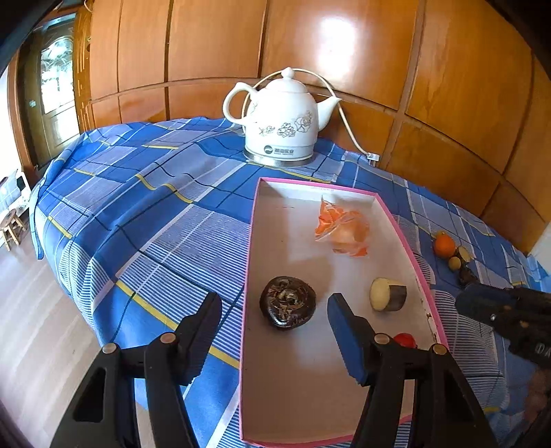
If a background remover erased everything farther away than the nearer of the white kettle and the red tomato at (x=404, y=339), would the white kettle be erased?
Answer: yes
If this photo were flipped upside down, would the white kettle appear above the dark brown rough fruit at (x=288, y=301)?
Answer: no
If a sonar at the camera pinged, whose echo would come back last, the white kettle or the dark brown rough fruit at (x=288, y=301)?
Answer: the white kettle
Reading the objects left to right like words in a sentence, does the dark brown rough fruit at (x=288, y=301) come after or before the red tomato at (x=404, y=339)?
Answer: before
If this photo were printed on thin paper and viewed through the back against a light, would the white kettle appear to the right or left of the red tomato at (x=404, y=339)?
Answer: right
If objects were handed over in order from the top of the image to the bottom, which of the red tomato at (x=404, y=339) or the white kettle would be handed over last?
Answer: the red tomato
